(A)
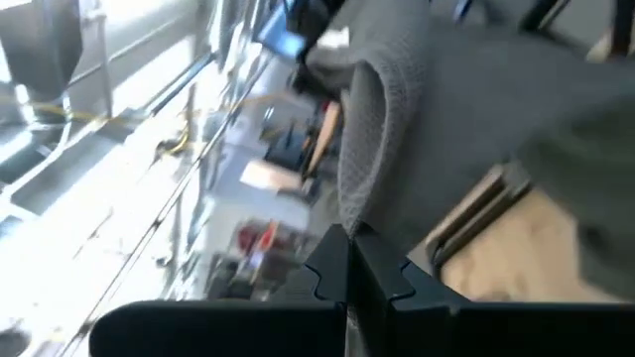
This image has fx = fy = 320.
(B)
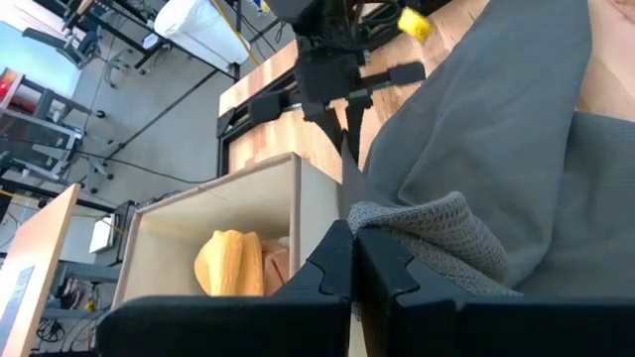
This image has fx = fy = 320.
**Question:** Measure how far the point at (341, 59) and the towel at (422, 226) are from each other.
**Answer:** Approx. 0.25 meters.

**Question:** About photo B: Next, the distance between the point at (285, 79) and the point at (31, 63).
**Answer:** Approx. 4.47 meters.

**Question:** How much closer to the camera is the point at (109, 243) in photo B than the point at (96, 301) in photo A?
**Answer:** 0.92 meters.

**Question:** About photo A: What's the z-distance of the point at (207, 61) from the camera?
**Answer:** Approx. 4.46 meters.

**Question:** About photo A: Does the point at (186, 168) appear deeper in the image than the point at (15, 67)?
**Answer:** Yep.

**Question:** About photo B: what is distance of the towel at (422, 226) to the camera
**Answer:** Approx. 0.11 meters.

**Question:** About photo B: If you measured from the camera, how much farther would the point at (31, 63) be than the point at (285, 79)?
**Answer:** Approx. 2.90 meters.

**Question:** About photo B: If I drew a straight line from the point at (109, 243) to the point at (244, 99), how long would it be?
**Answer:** Approx. 2.47 meters.

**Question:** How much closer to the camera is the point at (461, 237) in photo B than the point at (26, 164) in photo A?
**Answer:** 2.12 meters.

